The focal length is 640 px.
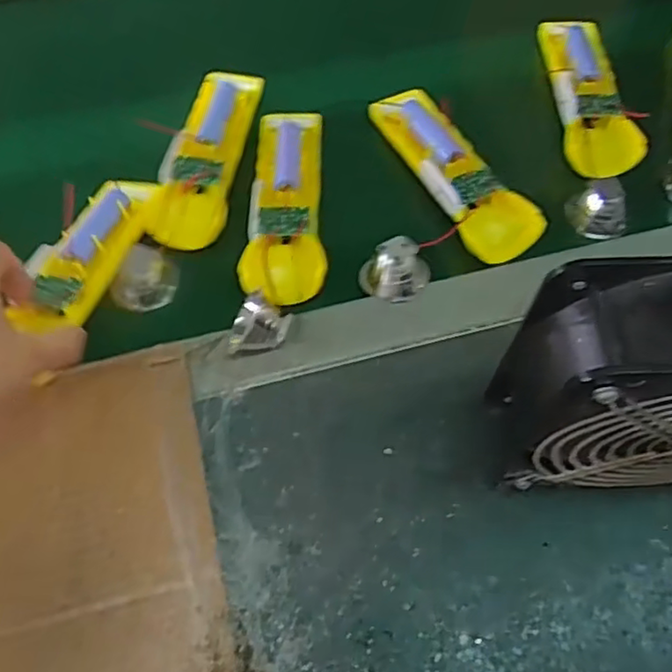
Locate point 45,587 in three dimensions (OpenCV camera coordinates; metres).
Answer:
(-0.147, 0.127, 0.325)

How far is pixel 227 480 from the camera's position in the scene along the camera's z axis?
13.93 inches

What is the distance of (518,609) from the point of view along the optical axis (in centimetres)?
32.5

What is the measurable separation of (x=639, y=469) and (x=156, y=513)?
0.246m

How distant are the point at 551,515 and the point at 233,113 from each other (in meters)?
0.338

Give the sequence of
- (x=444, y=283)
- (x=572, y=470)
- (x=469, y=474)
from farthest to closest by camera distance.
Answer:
(x=444, y=283) > (x=469, y=474) > (x=572, y=470)

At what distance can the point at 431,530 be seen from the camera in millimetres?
343

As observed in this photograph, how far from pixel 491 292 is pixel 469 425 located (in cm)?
8.4

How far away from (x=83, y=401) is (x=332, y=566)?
169 mm

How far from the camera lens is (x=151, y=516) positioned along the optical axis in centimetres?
34.1

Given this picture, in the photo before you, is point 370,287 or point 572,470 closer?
point 572,470

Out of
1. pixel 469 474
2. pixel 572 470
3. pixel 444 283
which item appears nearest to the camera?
pixel 572 470

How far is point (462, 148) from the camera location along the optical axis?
1.384 ft

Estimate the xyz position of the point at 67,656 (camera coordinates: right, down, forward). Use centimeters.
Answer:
(-13.0, 15.5, 31.0)

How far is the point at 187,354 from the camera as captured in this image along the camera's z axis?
384 mm

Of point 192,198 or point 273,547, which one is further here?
point 192,198

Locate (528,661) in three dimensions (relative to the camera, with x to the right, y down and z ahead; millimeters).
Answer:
(94, 159, 315)

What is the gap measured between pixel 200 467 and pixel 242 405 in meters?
0.042

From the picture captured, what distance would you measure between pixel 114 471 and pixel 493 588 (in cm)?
21.1

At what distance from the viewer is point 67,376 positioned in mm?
377

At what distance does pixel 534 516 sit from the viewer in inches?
13.55

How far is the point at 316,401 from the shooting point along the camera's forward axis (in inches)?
14.78
